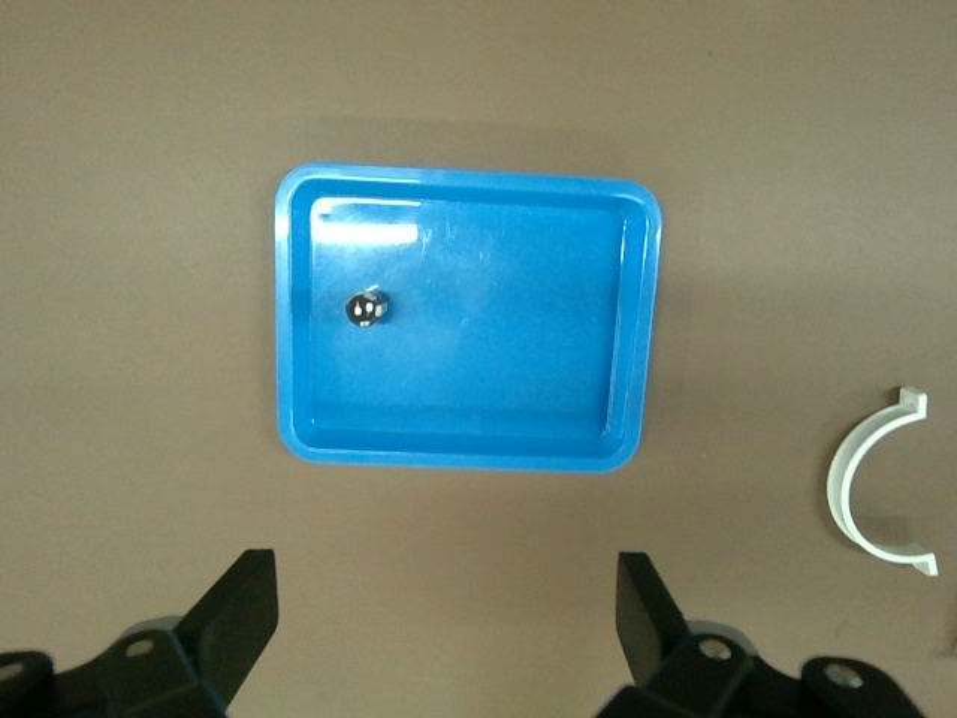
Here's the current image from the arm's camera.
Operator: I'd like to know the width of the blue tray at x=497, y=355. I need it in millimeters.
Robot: About 333 mm, judging by the image.
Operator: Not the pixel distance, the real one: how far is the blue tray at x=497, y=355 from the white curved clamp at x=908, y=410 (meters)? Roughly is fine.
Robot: Looks like 0.41 m.
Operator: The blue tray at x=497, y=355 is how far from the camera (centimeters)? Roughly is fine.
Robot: About 55 cm.
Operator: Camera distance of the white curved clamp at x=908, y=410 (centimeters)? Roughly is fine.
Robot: About 56 cm from the camera.
